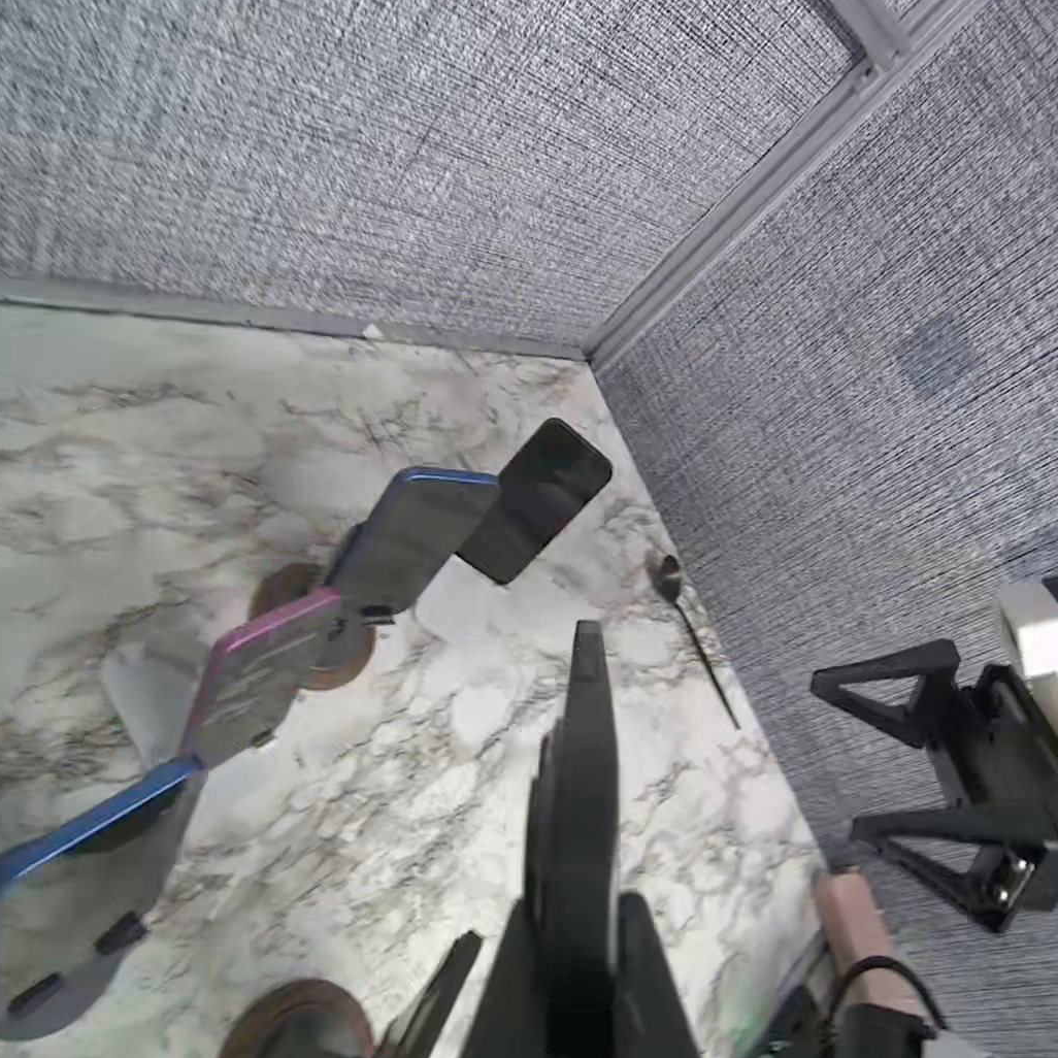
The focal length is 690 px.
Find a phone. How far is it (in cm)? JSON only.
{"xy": [555, 476], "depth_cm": 55.5}
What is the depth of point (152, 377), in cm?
52.3
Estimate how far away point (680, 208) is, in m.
0.83
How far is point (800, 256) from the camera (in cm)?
82.2
